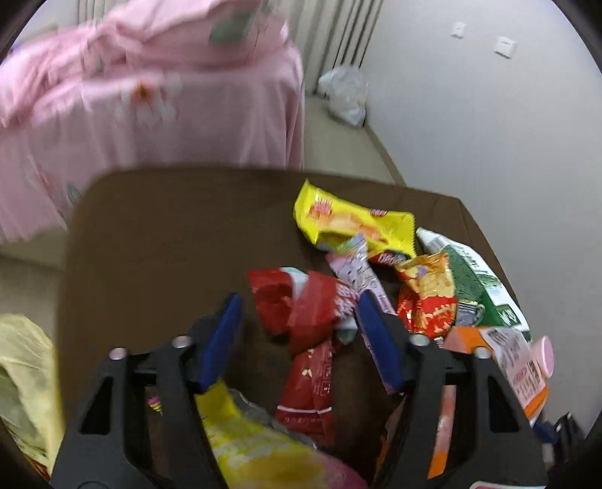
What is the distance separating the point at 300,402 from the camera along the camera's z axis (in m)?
0.101

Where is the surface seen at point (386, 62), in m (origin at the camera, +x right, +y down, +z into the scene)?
(0.608, -1.223, 1.147)

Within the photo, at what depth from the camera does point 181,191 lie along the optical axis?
6.97 inches

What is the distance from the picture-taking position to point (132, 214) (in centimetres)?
15.1

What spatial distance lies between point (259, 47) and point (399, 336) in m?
0.284

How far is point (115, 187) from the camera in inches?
6.30

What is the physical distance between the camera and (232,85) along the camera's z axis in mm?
202

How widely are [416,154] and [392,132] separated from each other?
0.277 m

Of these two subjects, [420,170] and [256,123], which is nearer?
[256,123]

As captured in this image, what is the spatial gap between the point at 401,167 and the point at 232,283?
1.249 metres

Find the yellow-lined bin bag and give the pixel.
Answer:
(23, 376)

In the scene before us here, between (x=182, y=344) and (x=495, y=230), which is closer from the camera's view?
(x=182, y=344)

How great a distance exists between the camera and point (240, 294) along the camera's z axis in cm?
14.2

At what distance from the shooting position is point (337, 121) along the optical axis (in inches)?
58.64

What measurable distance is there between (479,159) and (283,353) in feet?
3.084

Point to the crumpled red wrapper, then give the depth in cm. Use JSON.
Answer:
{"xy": [301, 309], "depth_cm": 11.9}

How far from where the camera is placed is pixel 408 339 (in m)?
0.075

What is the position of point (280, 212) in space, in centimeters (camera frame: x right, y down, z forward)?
(-1.5, -2.3, 19.2)

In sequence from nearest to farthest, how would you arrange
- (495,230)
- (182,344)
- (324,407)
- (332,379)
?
(182,344), (324,407), (332,379), (495,230)
